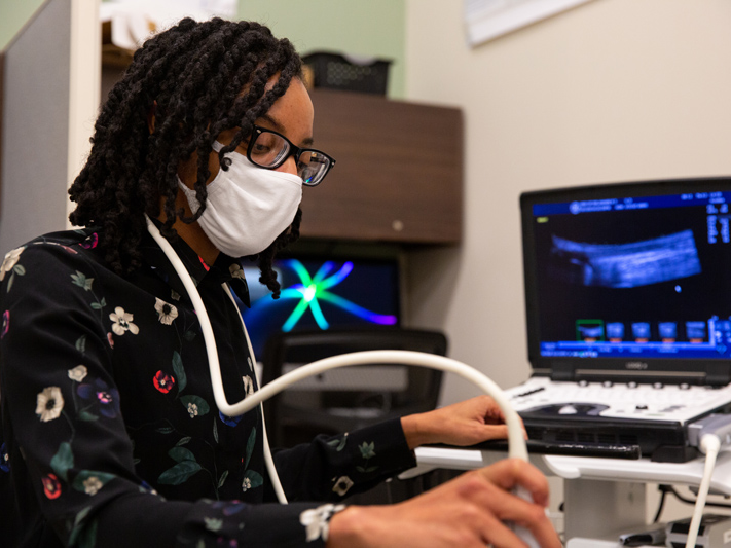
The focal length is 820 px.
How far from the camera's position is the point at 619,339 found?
145 cm

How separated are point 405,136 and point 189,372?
1889 millimetres

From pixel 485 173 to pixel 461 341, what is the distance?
0.55 meters

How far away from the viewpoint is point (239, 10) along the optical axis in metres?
2.70

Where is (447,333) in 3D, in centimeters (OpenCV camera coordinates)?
(28, 20, 275)

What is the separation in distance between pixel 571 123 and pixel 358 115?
65cm

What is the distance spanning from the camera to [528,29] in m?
2.45

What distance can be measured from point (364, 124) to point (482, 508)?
209 centimetres

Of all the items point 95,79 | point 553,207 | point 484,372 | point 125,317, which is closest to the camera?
point 125,317

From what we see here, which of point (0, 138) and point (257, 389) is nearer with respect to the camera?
point (257, 389)

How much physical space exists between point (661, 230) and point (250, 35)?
2.78 feet

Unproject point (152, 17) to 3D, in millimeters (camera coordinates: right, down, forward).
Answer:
(-545, -656, 2092)

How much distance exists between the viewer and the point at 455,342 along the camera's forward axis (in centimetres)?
271

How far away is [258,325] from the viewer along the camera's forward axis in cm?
260

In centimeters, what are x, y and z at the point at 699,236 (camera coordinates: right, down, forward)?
(56, -6, 138)

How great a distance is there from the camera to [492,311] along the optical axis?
2545 millimetres

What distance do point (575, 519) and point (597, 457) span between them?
0.17 m

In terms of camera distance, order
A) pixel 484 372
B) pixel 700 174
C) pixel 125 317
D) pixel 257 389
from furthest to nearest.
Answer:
pixel 484 372
pixel 700 174
pixel 257 389
pixel 125 317

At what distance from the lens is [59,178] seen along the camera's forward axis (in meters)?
1.25

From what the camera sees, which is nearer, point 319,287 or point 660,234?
point 660,234

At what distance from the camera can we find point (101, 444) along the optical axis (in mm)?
624

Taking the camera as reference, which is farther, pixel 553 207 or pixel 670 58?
pixel 670 58

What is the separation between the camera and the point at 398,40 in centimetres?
296
